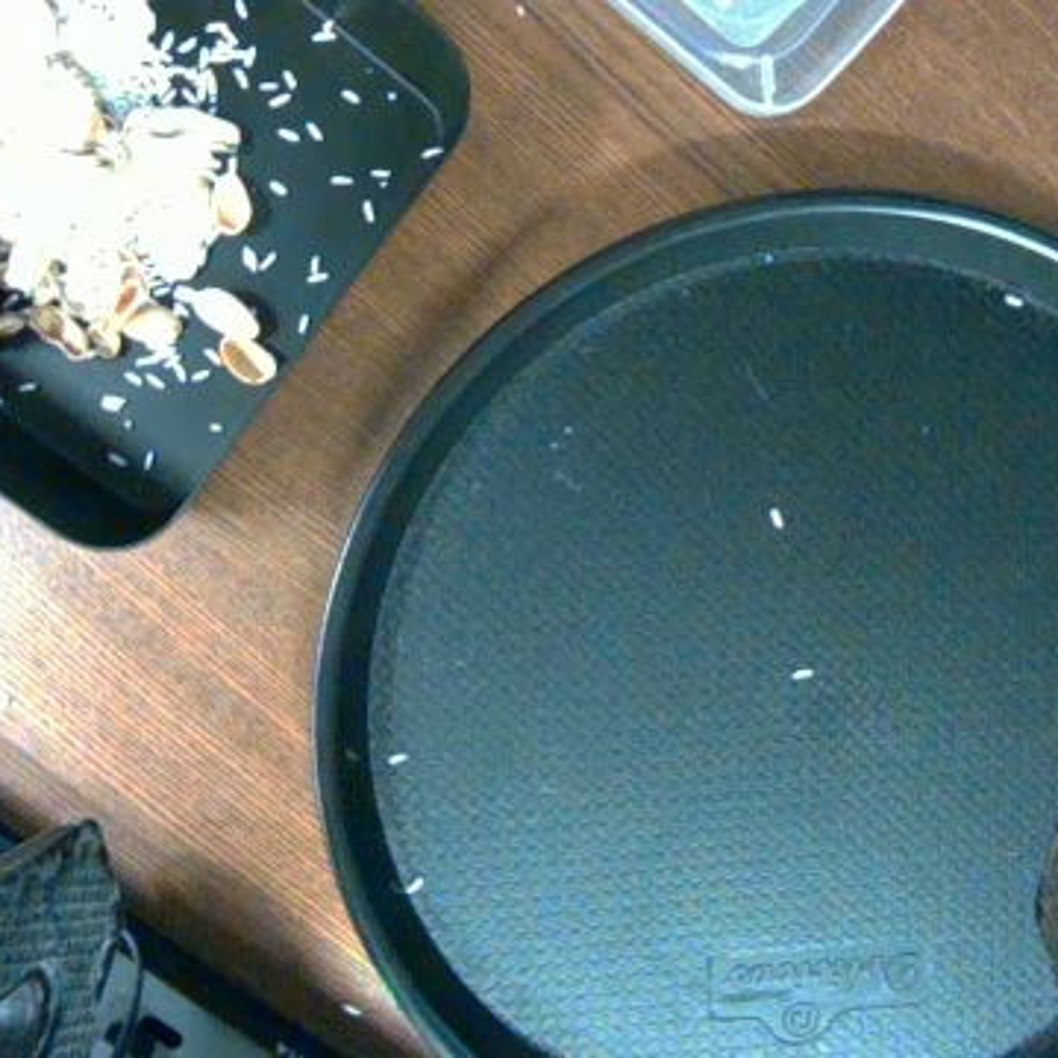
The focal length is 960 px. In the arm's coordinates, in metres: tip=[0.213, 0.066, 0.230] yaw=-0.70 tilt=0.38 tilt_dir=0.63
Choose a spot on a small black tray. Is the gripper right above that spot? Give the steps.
Small black tray: at (98, 468)
Spot straight below the gripper: (522, 569)
Offset right in the image ≈ -0.141 m
Offset up in the image ≈ 0.034 m
Image right, in the arm's axes = (cos(yaw), sin(yaw)) = (cos(-0.70), sin(-0.70)) = (0.765, -0.644)
Image up, in the arm's axes = (-sin(yaw), cos(yaw)) = (0.644, 0.765)
Move = offset right · image right + offset up · image up = -0.141 · (0.765, -0.644) + 0.034 · (0.644, 0.765) = (-0.086, 0.117) m
Target = tip + move = (0.213, 0.066) + (-0.086, 0.117) = (0.127, 0.183) m
Distance to move = √((-0.086)² + 0.117²) = 0.145 m
Lined up (within 0.02 m)? 0.145 ≥ 0.02, so no
